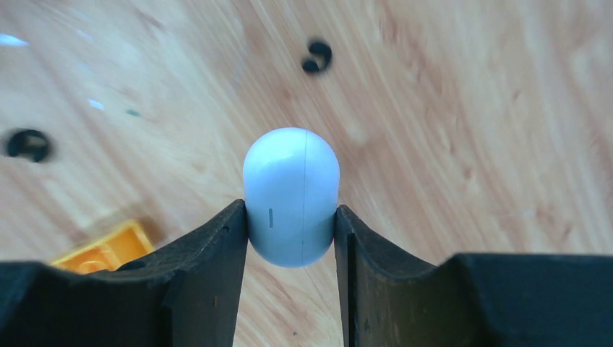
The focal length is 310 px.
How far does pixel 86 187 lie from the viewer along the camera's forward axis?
232 millimetres

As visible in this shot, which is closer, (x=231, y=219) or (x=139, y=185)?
(x=231, y=219)

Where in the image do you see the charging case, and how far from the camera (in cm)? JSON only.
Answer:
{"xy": [291, 195], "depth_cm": 12.1}

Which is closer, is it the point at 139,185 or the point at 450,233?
the point at 139,185

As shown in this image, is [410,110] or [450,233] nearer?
[410,110]

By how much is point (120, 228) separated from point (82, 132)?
75mm

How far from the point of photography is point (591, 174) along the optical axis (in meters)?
0.316

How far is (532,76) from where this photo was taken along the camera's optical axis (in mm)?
283

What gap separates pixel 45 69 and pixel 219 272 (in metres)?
0.218

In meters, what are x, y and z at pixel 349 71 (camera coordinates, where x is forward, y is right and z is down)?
(0.252, 0.038, -0.082)

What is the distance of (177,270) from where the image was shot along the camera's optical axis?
70 millimetres

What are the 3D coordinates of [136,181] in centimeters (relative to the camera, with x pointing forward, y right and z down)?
(23.8, -12.8, 0.7)

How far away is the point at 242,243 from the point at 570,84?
341 millimetres

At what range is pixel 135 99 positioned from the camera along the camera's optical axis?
22.7cm

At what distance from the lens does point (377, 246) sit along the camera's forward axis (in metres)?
0.091

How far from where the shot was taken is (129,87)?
0.225 m

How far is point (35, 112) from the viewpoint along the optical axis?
217mm

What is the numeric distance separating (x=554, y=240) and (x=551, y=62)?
0.181 metres
